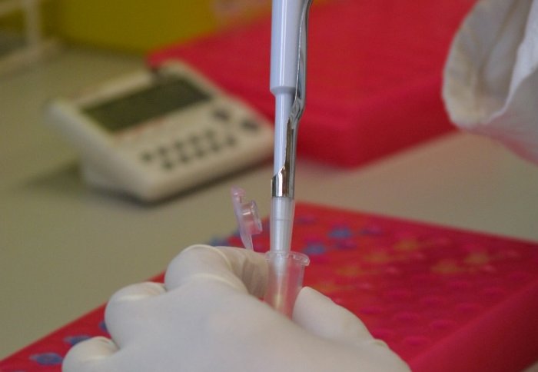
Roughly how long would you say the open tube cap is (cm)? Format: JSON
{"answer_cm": 1.8}
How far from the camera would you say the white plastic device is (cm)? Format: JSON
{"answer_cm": 65.2}
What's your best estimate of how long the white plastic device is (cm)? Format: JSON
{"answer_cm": 9.8}
